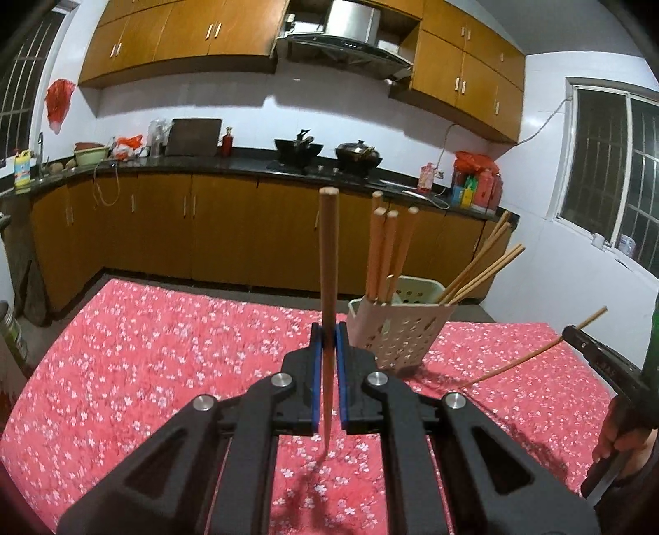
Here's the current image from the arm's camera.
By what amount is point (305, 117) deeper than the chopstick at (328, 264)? 1469 mm
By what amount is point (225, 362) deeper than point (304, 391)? 231 mm
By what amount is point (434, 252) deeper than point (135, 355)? 1308 mm
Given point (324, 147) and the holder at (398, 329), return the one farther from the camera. point (324, 147)
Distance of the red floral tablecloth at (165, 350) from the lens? 291 mm
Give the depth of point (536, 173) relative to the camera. 1333 mm
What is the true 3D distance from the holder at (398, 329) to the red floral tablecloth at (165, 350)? 317 mm
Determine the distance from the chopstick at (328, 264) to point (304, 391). 47 mm
